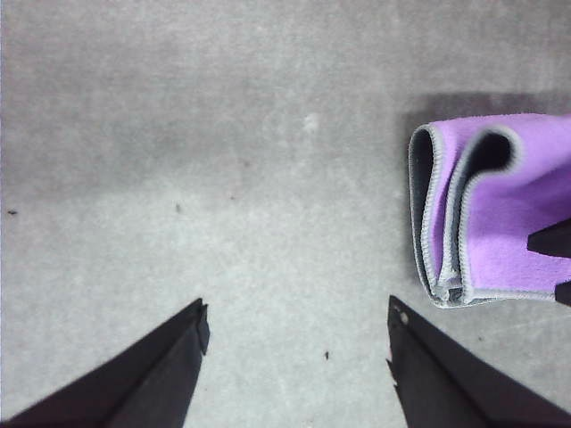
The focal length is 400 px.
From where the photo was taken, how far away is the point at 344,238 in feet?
0.80

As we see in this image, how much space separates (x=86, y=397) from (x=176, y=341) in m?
0.03

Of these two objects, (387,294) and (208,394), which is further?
(387,294)

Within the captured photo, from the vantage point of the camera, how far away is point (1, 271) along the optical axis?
0.630 ft

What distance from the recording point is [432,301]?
10.30 inches

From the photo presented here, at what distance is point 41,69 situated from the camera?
189 millimetres

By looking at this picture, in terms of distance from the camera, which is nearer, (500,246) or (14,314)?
(14,314)

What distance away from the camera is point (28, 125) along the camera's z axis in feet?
0.62

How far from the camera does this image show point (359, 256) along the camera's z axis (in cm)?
24.9

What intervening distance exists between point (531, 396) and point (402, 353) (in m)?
0.04

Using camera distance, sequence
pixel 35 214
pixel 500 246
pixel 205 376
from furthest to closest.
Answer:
pixel 500 246 > pixel 205 376 > pixel 35 214

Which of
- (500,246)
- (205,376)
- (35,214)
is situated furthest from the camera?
(500,246)

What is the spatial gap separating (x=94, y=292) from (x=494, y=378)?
0.19 m

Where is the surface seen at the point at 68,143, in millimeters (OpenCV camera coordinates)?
(-109, -34, 195)

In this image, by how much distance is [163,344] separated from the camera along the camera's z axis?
0.10m

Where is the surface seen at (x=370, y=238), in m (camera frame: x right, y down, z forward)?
(0.045, 0.016, 0.249)

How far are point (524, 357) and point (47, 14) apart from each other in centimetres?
36.1

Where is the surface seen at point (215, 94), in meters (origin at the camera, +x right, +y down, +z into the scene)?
(-0.043, -0.063, 0.213)

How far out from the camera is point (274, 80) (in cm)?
22.2

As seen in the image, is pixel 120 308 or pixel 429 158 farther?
pixel 429 158

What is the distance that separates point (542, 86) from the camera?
0.28 m

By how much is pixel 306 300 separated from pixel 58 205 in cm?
14.0
